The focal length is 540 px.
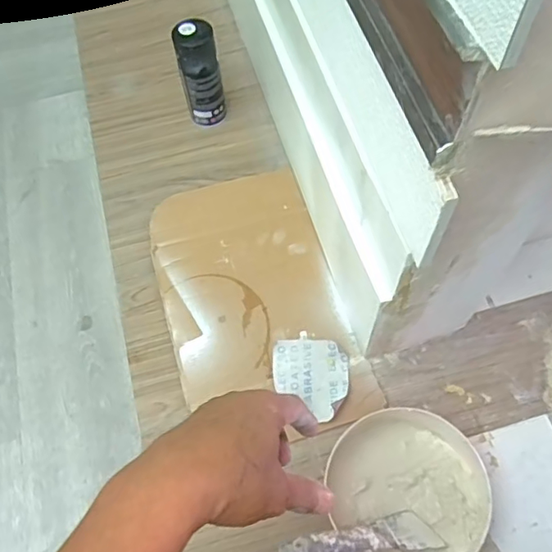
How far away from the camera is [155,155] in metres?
0.894

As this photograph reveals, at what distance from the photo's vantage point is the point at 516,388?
0.694m

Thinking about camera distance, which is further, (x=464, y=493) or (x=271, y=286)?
(x=271, y=286)

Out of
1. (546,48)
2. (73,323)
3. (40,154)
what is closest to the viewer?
(546,48)

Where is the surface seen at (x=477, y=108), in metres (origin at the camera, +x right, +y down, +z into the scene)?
(0.122, -0.101, 0.325)

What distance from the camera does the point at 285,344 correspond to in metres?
0.718

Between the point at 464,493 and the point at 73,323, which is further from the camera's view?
the point at 73,323

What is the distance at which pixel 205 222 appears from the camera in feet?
2.676

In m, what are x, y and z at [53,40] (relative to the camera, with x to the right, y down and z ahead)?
(-0.420, -0.445, 1.013)

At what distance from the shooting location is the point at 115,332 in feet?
2.477

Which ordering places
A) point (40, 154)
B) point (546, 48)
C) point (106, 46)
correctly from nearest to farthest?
point (546, 48) < point (40, 154) < point (106, 46)

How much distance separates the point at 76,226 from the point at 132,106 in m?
0.249

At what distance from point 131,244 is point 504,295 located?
1.820 feet

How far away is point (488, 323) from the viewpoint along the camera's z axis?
0.740m

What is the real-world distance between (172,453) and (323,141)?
1.500 feet

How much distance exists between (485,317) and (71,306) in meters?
0.587

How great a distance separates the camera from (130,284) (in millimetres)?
786

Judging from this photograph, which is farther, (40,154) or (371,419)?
(40,154)

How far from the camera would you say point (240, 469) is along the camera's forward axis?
0.303 meters

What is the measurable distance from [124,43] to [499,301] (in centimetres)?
80.3

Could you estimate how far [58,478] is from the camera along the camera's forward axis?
66.8 centimetres

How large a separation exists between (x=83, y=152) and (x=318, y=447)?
0.608 m

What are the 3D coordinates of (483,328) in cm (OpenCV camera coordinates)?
(28.6, 7.2, 73.8)
